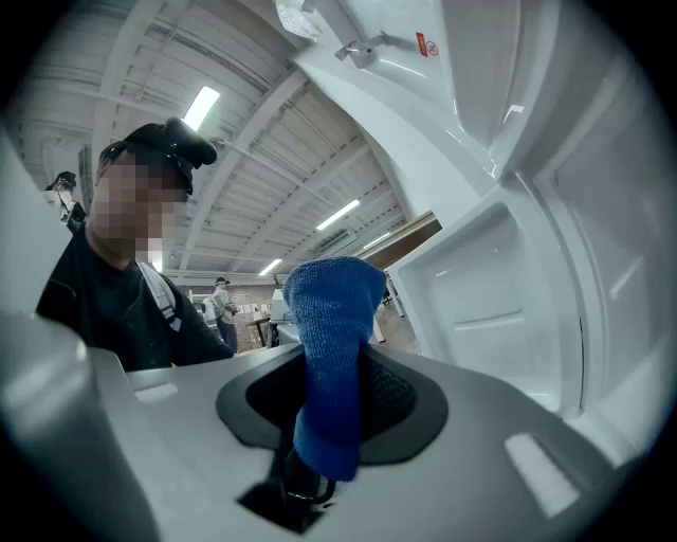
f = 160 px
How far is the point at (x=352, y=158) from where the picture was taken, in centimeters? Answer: That's 269 centimeters.
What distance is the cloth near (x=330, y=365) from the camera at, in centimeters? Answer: Around 8 centimeters.
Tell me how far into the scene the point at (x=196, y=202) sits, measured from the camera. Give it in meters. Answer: Roughly 2.28 meters from the viewpoint.
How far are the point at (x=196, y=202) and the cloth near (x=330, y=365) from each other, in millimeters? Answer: About 3604 millimeters.
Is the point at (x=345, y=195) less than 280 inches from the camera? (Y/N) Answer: Y
